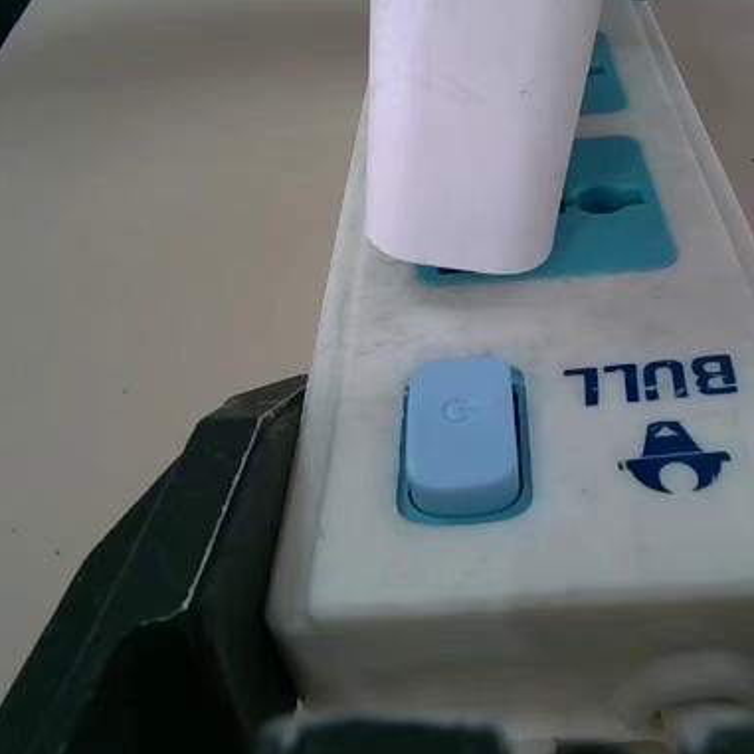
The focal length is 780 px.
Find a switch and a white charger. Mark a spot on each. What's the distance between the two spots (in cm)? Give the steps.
Switch: at (458, 436), depth ≈ 7.5 cm
White charger: at (475, 72), depth ≈ 8.0 cm
Difference in the image plane ≈ 3.7 cm
Depth difference = 8.0 - 7.5 = 0.5 cm
Total distance = √(difference in the image plane² + depth difference²) = √(3.7² + 0.5²) = 3.7 cm
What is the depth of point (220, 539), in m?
0.065
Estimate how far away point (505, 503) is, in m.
0.073
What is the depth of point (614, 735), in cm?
7.8
